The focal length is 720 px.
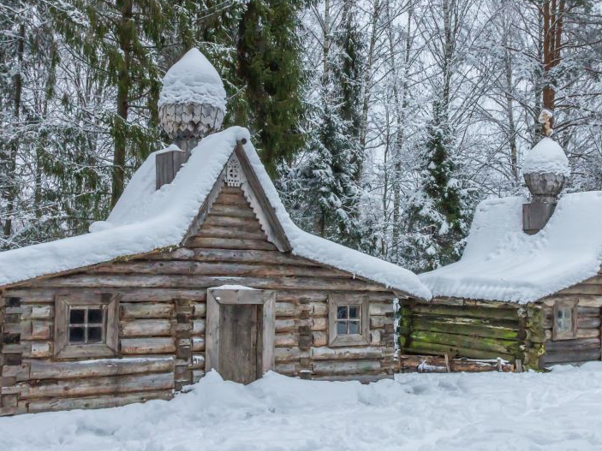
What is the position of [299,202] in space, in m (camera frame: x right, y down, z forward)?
(-0.04, -0.72, 22.30)

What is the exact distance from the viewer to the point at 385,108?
82.0ft

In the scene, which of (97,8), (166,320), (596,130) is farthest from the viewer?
(596,130)

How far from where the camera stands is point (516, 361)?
55.1 ft

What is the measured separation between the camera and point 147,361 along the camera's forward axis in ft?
39.0

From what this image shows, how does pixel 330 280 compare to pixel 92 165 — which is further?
pixel 92 165

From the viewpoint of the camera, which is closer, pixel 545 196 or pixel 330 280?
pixel 330 280

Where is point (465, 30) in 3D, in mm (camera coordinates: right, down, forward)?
(5999, -7121, 25932)

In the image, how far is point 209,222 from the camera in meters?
12.7

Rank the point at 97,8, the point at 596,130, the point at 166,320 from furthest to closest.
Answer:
the point at 596,130 → the point at 97,8 → the point at 166,320

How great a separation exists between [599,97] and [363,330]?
47.9 ft

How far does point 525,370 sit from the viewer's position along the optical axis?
16743 millimetres

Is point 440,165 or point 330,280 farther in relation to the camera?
point 440,165

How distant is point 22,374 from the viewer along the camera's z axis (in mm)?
10725

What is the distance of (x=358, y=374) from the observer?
14.1 metres

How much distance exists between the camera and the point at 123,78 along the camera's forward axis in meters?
17.1

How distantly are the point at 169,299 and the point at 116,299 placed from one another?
0.91 m

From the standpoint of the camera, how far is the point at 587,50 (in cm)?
2348

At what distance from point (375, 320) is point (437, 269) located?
24.1 feet

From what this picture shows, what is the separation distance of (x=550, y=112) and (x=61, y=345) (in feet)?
49.6

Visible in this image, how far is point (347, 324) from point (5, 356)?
6255 mm

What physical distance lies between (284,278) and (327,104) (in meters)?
9.76

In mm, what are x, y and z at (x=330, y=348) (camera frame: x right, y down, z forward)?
(579, 2355, 13800)
